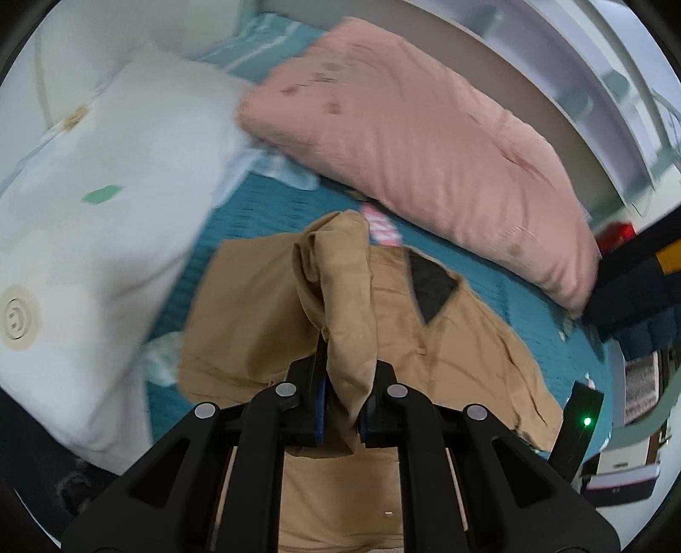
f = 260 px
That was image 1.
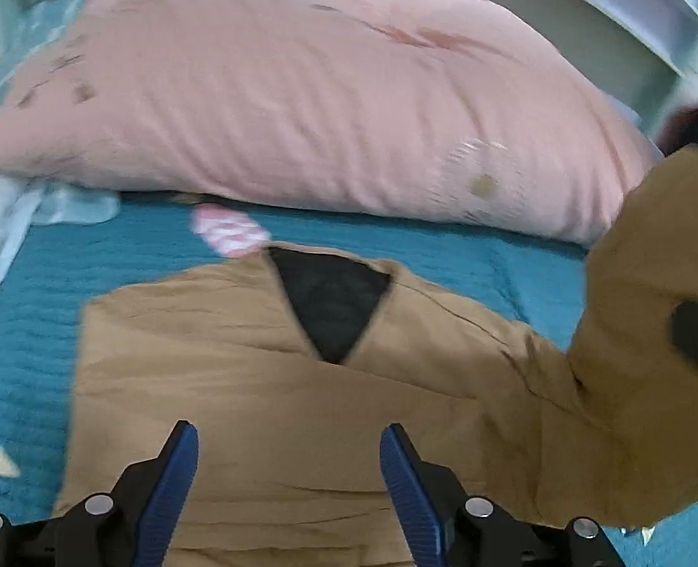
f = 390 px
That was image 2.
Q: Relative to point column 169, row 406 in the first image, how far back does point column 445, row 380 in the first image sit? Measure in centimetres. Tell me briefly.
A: By about 12.3 cm.
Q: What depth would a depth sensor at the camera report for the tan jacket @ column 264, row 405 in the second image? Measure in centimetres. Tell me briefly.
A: Looks like 29.7 cm.
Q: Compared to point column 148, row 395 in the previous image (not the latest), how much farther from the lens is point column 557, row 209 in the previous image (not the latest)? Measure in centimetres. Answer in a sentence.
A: That's about 17.7 cm.
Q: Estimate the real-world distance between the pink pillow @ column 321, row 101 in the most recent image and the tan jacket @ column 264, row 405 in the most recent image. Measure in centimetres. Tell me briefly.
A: Roughly 29.2 cm in a straight line.
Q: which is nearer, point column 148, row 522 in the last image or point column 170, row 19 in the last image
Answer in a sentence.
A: That's point column 148, row 522 in the last image.
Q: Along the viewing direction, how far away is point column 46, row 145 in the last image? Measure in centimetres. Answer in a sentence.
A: It's roughly 30.4 cm from the lens.
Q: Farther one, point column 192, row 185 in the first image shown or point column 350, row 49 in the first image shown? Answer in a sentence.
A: My answer is point column 350, row 49 in the first image shown.
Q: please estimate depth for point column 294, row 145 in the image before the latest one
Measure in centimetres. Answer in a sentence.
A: I'd say 38.8 cm.
